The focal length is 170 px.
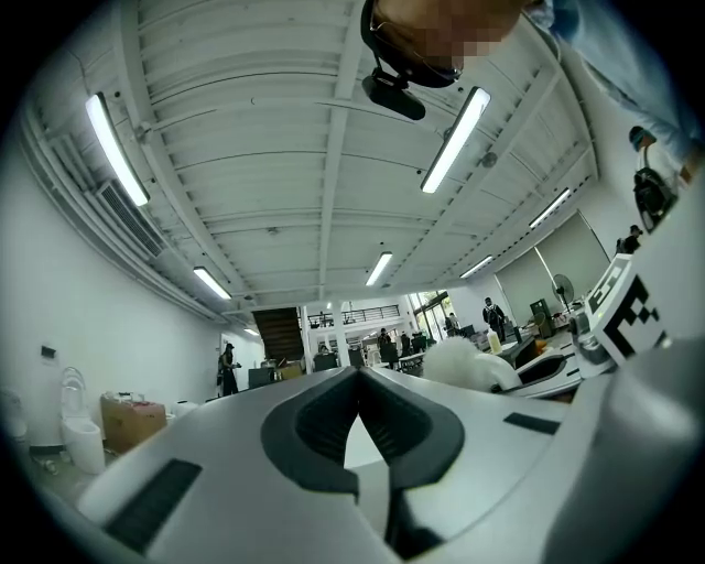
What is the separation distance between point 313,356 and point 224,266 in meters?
3.23

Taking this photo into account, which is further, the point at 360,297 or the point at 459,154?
the point at 360,297

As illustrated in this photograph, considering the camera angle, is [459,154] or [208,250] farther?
[208,250]

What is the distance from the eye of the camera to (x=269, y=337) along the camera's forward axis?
189.88 inches

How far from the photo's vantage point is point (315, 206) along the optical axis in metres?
1.97

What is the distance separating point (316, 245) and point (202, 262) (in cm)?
208.7

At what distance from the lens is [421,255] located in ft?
10.68

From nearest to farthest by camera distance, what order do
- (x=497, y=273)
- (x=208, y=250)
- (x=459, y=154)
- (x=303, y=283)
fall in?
(x=459, y=154), (x=208, y=250), (x=303, y=283), (x=497, y=273)

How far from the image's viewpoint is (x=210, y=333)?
147.68 inches

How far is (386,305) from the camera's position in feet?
18.78

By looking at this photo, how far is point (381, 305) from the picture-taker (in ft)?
18.67

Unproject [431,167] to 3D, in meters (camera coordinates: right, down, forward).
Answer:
(0.798, -1.177, 1.403)

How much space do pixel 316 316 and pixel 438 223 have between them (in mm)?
4278

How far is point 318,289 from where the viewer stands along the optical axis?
4.10 metres

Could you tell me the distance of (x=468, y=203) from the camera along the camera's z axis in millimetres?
2063

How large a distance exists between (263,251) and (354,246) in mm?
1538

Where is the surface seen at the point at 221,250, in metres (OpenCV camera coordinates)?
(-2.103, -0.521, 2.236)
